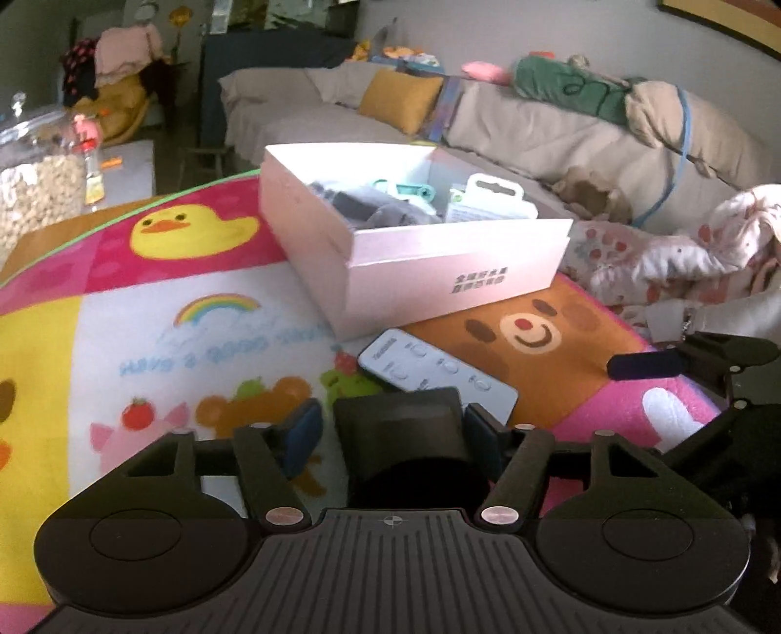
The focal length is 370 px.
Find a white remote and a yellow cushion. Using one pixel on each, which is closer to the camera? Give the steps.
White remote: at (397, 357), depth ≈ 19.7 cm
Yellow cushion: at (400, 100), depth ≈ 125.7 cm
Comparison: 19.7 < 125.7
Closer: white remote
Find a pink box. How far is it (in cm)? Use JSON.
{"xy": [375, 280], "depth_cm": 19.4}
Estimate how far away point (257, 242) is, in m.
0.28
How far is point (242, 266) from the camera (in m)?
0.25
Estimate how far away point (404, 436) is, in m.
0.12
